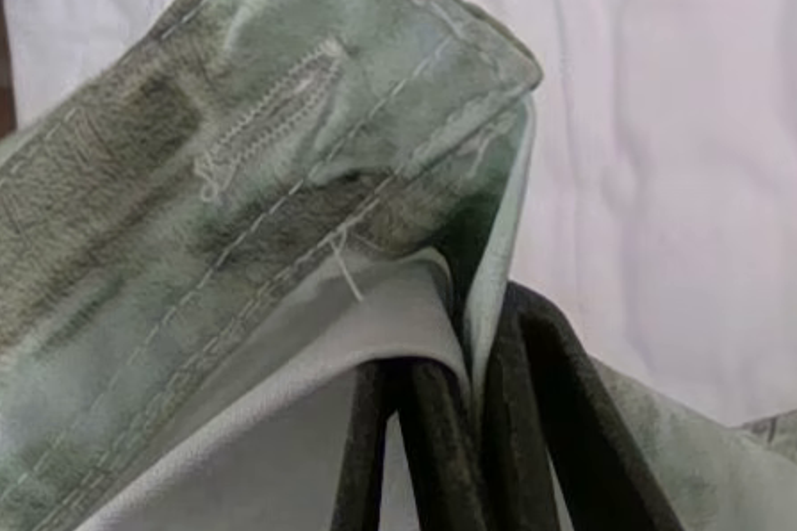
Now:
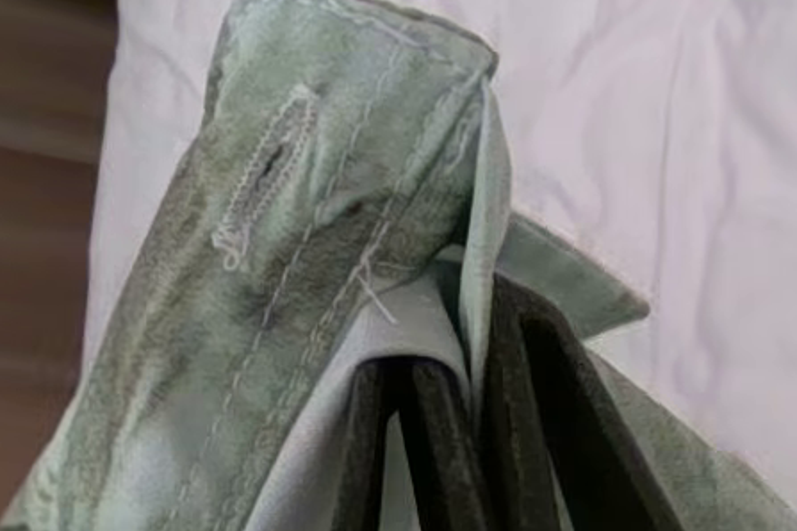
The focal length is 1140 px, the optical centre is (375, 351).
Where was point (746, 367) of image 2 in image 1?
[672, 173]
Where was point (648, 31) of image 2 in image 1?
out of view
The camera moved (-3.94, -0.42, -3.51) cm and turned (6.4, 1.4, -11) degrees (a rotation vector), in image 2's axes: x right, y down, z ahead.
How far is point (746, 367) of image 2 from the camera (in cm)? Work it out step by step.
Same point in image 1: (672, 173)
Lens distortion: small
With the camera's turn undone = (672, 173) rotated by (-6.4, -1.4, 11) degrees = (656, 358)
Shift in x = 656 − 746 = -90 px
Pixels from centre = 656 − 375 = 281 px
Depth = (focal length × move right − pixels from centre × move ahead) ÷ shift = (1140 × (-3.94) − 281 × (-3.51)) ÷ (-90) = (-4491.6 − (-986.31)) ÷ (-90) = -3505.29 ÷ (-90) = 38.9 cm
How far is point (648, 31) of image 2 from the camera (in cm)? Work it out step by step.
Same point in image 1: out of view, so can't triangulate
Depth by eye ≈ 44.4 cm
